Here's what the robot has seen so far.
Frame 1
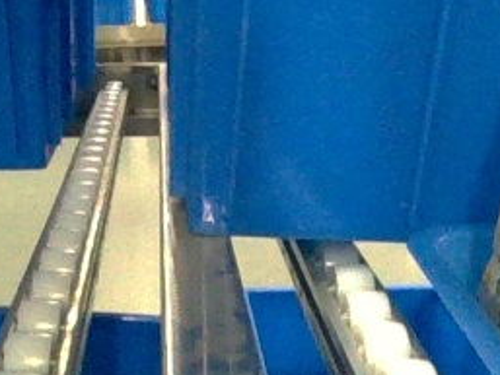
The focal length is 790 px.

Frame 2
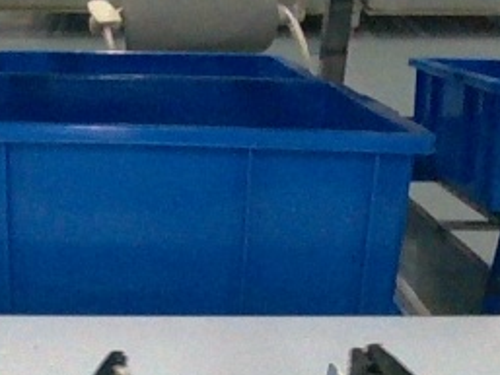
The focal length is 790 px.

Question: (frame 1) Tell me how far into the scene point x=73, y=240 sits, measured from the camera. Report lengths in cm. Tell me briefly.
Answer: Estimated at 51.5 cm.

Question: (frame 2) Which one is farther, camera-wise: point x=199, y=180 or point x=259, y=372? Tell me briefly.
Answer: Point x=199, y=180 is further.

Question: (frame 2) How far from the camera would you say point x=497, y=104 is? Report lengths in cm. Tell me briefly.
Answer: The camera is 100.8 cm from point x=497, y=104.

